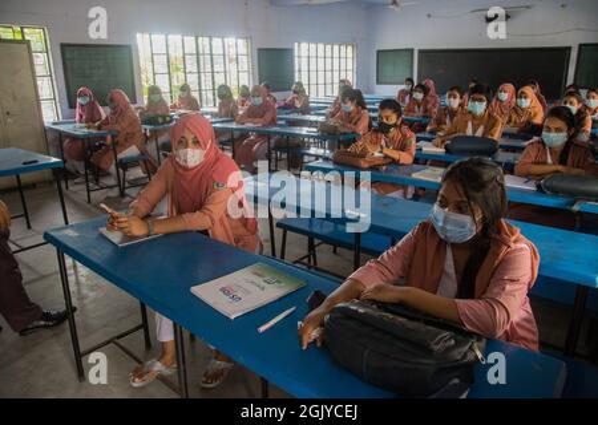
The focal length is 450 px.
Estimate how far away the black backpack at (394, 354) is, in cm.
102.6
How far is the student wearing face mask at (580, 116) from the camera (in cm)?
315.8
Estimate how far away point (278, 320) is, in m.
1.330
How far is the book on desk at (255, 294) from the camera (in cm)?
151.9
